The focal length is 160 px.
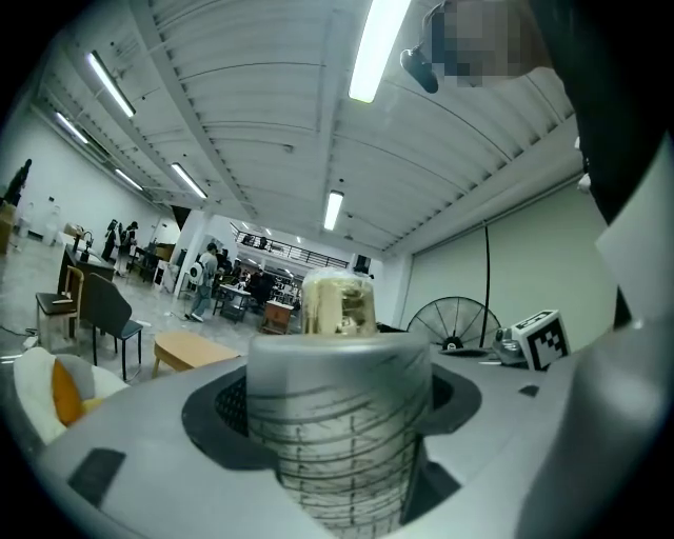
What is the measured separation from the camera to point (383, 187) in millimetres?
2167

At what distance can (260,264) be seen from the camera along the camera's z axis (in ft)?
16.164

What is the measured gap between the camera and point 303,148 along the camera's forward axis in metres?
1.775

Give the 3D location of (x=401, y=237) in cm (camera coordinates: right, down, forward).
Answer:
(147.9, -76.4, 342.7)

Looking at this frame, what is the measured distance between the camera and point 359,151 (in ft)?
5.441

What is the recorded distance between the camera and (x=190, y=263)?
357.9 centimetres

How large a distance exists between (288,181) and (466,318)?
3.067 m

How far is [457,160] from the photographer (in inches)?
51.98

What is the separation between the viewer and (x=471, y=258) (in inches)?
70.58

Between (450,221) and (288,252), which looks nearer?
(450,221)

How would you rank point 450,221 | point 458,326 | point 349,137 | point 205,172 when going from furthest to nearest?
1. point 205,172
2. point 450,221
3. point 349,137
4. point 458,326

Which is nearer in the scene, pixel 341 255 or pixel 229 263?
pixel 229 263

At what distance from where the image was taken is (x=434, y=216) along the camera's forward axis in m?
2.379

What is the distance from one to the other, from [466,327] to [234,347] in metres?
3.059

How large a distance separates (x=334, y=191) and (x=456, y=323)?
208.3 centimetres

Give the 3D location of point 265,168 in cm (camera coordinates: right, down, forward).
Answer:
(-117.8, -170.5, 226.3)

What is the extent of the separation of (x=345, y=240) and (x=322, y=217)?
1.134 m
